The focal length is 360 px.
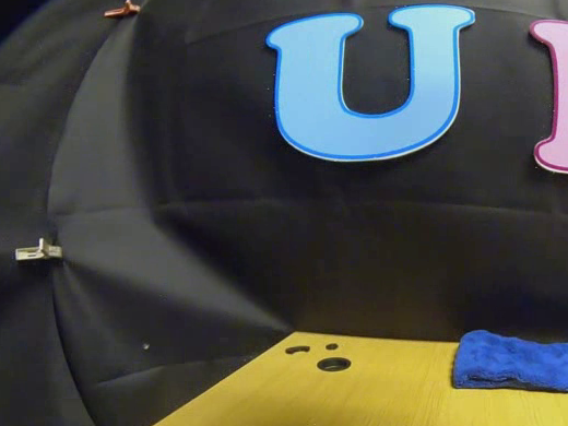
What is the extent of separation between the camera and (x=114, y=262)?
0.654 metres

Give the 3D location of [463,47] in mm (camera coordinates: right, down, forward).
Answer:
(240, -317, 451)

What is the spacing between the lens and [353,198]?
0.550 m

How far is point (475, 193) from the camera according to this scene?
46.1 centimetres

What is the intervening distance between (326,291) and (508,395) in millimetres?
371

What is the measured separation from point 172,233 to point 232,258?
14.6 centimetres

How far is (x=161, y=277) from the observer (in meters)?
0.679

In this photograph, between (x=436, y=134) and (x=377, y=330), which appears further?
(x=377, y=330)

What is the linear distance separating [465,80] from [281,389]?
581 mm

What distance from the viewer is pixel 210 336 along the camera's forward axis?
2.245ft

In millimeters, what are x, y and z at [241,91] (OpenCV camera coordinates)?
(-93, -252, 611)

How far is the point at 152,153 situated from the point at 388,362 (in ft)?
2.131

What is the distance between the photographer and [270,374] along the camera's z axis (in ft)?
1.619

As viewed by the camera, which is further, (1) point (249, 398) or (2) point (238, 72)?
(2) point (238, 72)

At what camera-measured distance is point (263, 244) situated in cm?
63.4

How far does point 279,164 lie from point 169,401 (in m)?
0.555

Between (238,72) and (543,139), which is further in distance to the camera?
(238,72)

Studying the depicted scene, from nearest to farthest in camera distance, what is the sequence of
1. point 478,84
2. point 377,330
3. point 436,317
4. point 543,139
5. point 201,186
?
1. point 543,139
2. point 478,84
3. point 436,317
4. point 377,330
5. point 201,186

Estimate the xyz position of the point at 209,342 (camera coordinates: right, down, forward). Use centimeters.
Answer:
(-17.2, 28.8, 68.2)

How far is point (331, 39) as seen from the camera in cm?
53.7

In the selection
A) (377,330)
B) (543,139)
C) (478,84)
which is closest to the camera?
(543,139)

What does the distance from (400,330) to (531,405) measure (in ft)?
0.998

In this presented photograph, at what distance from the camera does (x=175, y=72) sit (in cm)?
67.9
